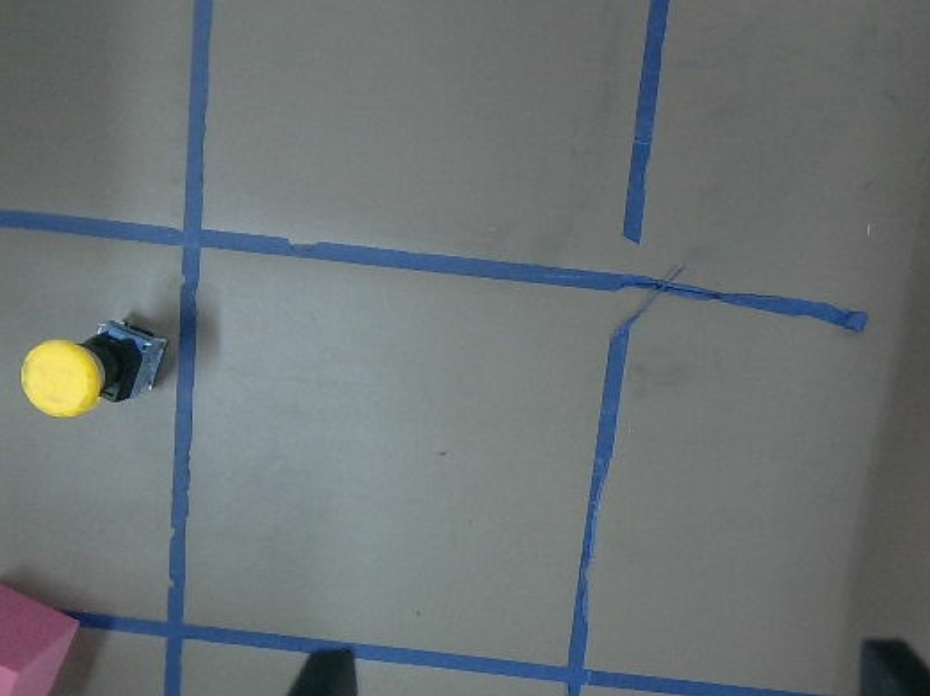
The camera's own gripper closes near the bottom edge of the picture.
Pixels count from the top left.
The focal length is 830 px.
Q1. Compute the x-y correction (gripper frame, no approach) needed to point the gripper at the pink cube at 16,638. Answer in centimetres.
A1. It's 31 centimetres to the left and 13 centimetres down.

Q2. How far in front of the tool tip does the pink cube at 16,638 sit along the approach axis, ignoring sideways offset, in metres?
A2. 0.29 metres along the approach axis.

